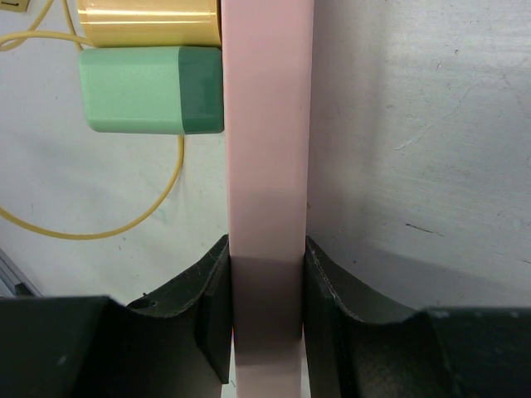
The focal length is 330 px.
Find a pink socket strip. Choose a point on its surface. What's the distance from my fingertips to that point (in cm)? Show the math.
Where the fingertips would meet: pixel (269, 243), depth: about 14.9 cm
Pink socket strip: pixel (266, 32), depth: about 9.3 cm
Ahead = object depth - fingertip depth = 9.3 - 14.9 = -5.6 cm
Right of the fingertips: about 0.0 cm
Down from the fingertips: about -6.7 cm
Distance = sqrt(ahead^2 + right^2 + down^2) = sqrt((-5.6)^2 + 0.0^2 + (-6.7)^2) = 8.7 cm
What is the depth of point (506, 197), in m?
0.098
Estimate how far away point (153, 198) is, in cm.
22.2
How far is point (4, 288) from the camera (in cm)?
55.5
